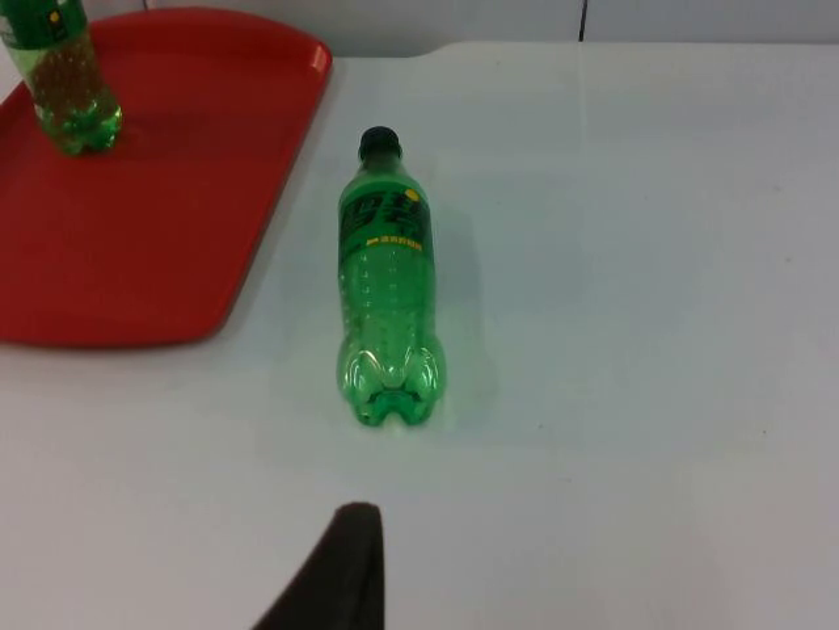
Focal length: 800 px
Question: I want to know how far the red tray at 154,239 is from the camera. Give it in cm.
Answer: 56.8 centimetres, roughly.

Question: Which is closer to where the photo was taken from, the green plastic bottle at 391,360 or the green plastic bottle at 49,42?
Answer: The green plastic bottle at 391,360 is in front.

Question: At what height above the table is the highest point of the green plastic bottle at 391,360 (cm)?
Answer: Its top is 5.9 centimetres up.

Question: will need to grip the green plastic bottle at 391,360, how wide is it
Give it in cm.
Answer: Looks like 5.8 centimetres.

